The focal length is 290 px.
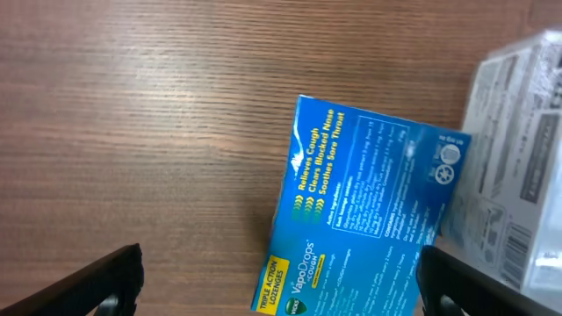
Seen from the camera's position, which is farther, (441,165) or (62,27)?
(62,27)

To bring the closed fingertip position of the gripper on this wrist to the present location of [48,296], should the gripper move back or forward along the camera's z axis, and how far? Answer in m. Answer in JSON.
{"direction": "back", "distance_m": 0.034}

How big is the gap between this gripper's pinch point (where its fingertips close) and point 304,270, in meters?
0.05

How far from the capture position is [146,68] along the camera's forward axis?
6.28 inches

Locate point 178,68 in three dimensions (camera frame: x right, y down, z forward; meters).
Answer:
(-0.058, -0.050, 0.159)

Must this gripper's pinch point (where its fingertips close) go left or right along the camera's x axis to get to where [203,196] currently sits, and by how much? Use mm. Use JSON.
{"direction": "left", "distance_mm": 46}

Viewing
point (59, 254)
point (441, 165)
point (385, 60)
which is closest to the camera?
point (441, 165)

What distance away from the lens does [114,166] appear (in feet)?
0.55

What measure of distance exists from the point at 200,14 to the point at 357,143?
0.11 meters

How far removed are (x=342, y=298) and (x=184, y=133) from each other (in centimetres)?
12.2

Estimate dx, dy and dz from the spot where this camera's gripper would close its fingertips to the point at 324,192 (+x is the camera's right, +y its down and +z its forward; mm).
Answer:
(20, -18, 36)

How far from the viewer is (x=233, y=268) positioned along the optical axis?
0.17 m

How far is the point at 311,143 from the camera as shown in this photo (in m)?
0.13

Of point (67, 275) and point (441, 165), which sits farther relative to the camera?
point (67, 275)

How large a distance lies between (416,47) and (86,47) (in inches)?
7.18

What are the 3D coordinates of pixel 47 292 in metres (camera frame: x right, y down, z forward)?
(-0.052, 0.030, 0.062)

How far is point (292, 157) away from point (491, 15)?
0.422ft

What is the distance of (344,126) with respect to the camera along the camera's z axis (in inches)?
5.05

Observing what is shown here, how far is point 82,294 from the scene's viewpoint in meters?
0.07

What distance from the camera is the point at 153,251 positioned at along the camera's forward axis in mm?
175

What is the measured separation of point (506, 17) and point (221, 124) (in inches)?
6.32

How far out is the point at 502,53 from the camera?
14.3 centimetres

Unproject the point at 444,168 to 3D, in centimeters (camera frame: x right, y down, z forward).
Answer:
(7.4, 0.4, 13.0)

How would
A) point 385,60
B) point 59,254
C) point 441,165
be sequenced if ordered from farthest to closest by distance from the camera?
1. point 59,254
2. point 385,60
3. point 441,165

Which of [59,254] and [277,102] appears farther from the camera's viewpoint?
[59,254]

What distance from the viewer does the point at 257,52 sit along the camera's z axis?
155mm

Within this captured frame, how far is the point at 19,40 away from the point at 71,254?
0.426 ft
